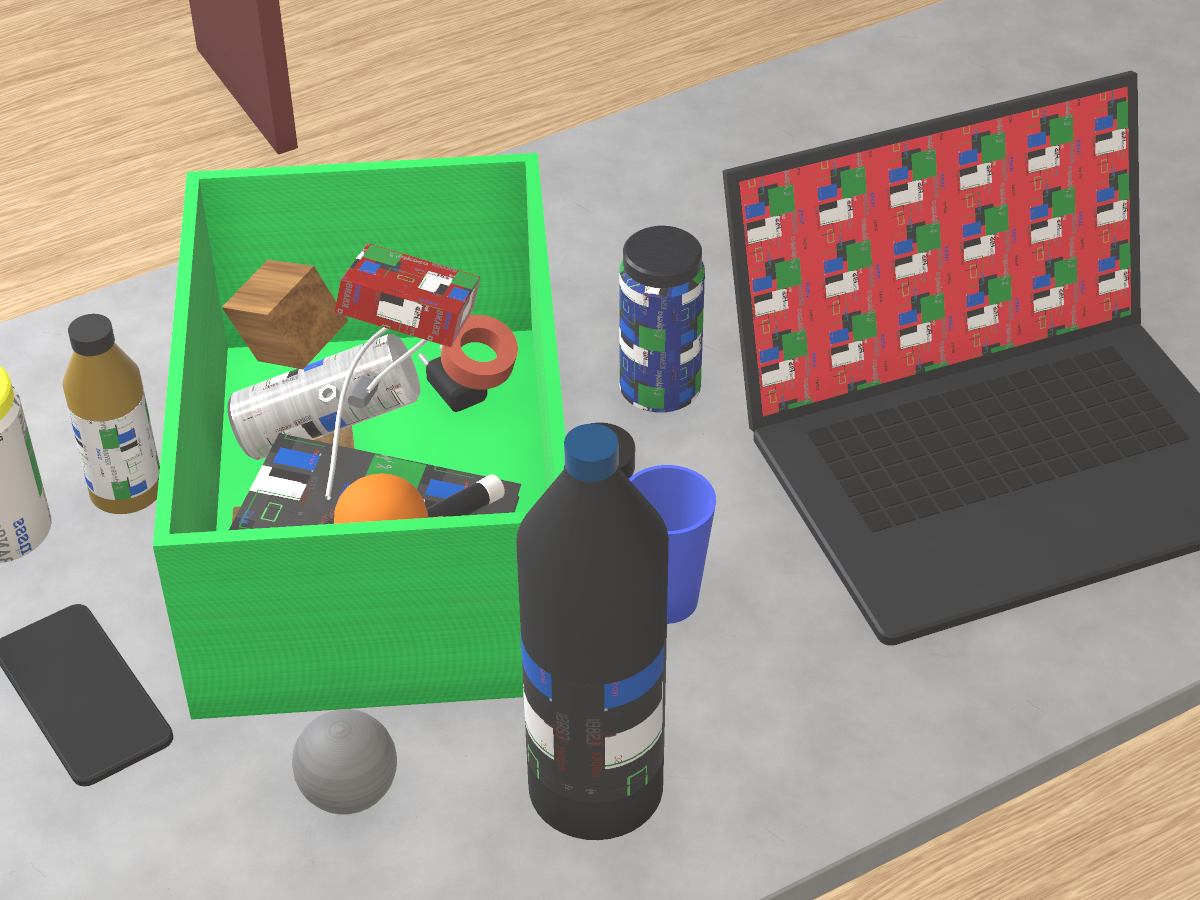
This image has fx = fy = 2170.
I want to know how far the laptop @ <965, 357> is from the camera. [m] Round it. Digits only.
1.7

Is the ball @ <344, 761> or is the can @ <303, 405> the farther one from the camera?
can

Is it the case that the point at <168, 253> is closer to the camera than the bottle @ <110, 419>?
no

